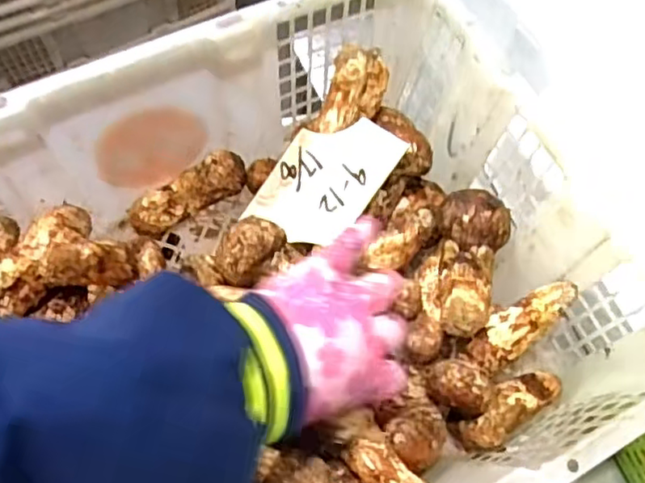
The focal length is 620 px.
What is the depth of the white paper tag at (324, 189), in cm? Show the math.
Endpoints: (372, 121), (286, 241)
Physical size ≈ 11.3 cm
Size in the image = √((372 - 286)² + (241 - 121)²) = 148 px
Distance = focal length × physical size / size in the image = 620 × 11.3 / 148 = 47.3 cm
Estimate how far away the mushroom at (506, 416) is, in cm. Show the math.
Endpoints: (464, 448), (550, 372)
Physical size ≈ 8.6 cm
Size in the image = √((550 - 464)² + (448 - 372)²) = 115 px
Distance = focal length × physical size / size in the image = 620 × 8.6 / 115 = 46.4 cm
